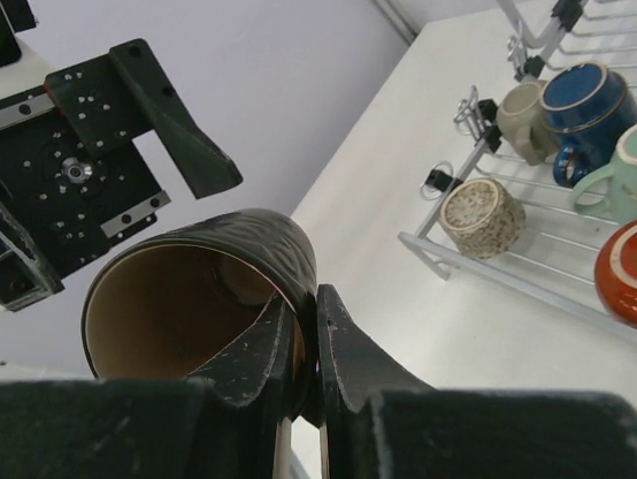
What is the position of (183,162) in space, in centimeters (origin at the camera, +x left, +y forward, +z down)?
(7.7, 25.7, -4.4)

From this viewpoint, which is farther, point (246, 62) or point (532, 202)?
point (246, 62)

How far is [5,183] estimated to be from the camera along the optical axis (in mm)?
239

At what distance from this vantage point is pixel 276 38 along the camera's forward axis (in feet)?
2.63

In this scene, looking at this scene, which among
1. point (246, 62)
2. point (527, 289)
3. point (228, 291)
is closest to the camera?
point (228, 291)

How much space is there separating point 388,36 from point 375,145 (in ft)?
0.95

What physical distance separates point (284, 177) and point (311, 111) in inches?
5.46

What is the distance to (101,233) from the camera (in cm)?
26.3

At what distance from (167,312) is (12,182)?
0.15 m

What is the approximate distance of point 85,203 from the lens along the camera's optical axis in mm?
260

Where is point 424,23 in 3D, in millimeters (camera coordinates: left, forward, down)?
(-207, 863, -419)

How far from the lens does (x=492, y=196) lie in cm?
40.3

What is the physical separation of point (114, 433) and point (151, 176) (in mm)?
270

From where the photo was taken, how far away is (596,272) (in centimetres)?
29.2

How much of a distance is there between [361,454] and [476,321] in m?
0.44

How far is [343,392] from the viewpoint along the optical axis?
2.58 inches

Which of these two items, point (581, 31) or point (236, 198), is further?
point (236, 198)

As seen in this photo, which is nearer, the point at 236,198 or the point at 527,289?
the point at 527,289

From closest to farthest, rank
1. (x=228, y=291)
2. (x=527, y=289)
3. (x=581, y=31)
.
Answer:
(x=228, y=291)
(x=527, y=289)
(x=581, y=31)

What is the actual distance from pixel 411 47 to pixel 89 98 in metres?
0.73

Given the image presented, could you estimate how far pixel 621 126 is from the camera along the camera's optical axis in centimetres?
33.9

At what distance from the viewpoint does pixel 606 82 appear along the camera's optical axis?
1.078 ft

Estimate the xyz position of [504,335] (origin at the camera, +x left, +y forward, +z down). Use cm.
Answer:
(-17.2, 41.7, 8.9)
